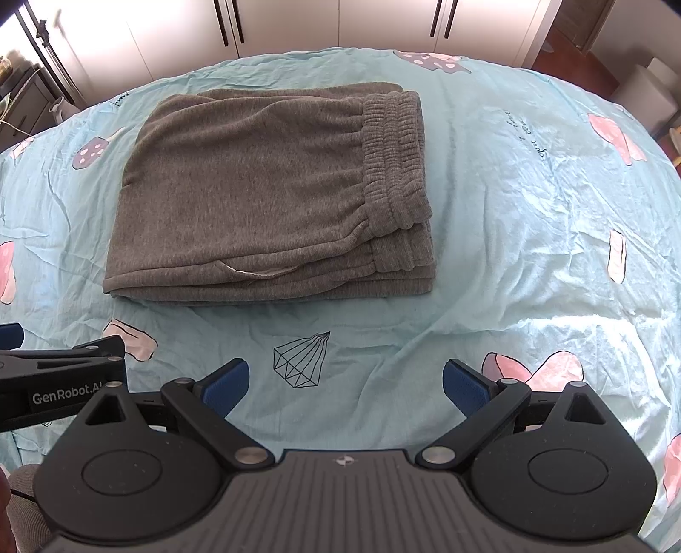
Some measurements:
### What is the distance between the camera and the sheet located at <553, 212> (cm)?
32.1 cm.

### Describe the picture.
A folded grey-brown garment with a ribbed band lies on a light blue patterned sheet, with an open black gripper in front and pale cupboard doors behind.

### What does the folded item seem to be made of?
It seems to be made of soft, knitted fabric.

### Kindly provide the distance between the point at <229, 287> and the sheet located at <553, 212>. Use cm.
36.8 cm.

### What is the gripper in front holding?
The gripper in front is open and isn't holding anything.

